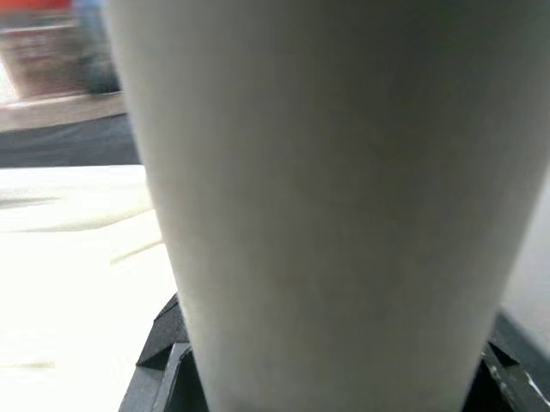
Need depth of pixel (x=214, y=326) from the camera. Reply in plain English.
0.059 m from the camera.
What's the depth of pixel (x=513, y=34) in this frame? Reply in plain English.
Looks like 0.037 m.
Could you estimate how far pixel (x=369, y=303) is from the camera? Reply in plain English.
0.050 m or so.
